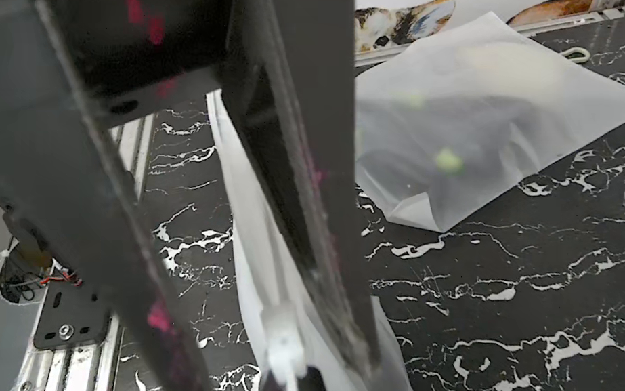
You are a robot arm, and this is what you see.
Tell me the distance from the viewpoint to the surface at column 494, row 314.
Answer: The camera is 42.9 cm from the surface at column 494, row 314.
Is it the surface at column 405, row 40 or the surface at column 499, row 322 that's closer to the camera?
Answer: It looks like the surface at column 499, row 322 is nearer.
which is nearer, the surface at column 551, row 55 or the surface at column 545, row 133
Answer: The surface at column 545, row 133 is nearer.
Please verify whether the lens is less than 80 cm from the surface at column 445, row 135.
Answer: yep
Range to the surface at column 595, row 183?
Answer: Roughly 49.4 cm.
What's the distance between the surface at column 595, row 183 and the surface at column 499, row 322?
Answer: It comes to 19.1 cm.
How far is it from the surface at column 405, row 40 over to the surface at column 494, row 314?
Answer: Roughly 44.6 cm in a straight line.
